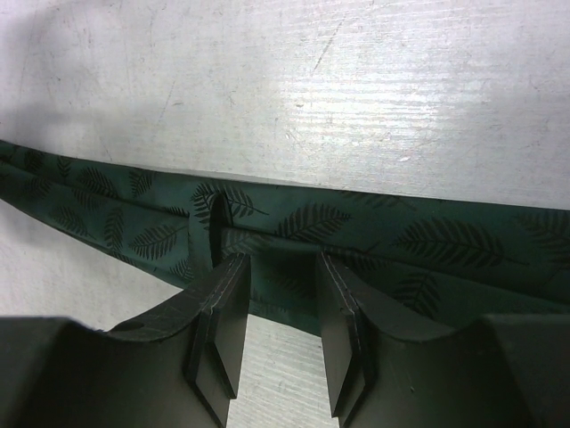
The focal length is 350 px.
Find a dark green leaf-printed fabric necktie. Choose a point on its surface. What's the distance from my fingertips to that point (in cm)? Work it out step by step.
Where the fingertips would meet: at (276, 257), depth: about 14.9 cm
Dark green leaf-printed fabric necktie: at (458, 262), depth: about 12.1 cm
Forward = object depth - fingertip depth = 12.1 - 14.9 = -2.8 cm
Right of the fingertips: about 6.4 cm
Down from the fingertips: about -0.1 cm
Straight-line distance = sqrt(forward^2 + right^2 + down^2) = sqrt((-2.8)^2 + 6.4^2 + (-0.1)^2) = 7.0 cm
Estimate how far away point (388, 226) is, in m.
0.131
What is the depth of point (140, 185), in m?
0.192
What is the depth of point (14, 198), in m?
0.250
